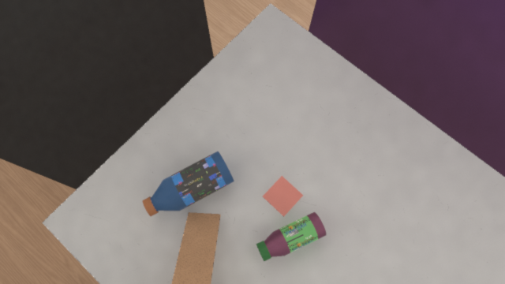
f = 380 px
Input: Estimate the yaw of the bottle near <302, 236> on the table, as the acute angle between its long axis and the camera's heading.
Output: Roughly 64°.
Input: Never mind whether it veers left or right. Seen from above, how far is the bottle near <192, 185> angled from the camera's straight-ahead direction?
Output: Roughly 60°.
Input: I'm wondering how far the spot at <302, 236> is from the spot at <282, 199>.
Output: Roughly 8 cm.
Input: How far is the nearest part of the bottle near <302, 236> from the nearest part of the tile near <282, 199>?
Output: Roughly 2 cm.
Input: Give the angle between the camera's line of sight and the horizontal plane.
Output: Roughly 72°.
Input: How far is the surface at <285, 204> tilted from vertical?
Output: Roughly 90°.
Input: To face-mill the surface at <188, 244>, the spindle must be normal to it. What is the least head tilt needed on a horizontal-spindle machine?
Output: Roughly 54°.
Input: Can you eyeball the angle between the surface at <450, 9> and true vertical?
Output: Roughly 0°.
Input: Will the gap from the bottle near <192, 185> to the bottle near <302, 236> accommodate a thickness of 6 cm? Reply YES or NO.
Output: YES.
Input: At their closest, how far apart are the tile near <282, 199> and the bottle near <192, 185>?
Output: Roughly 6 cm.
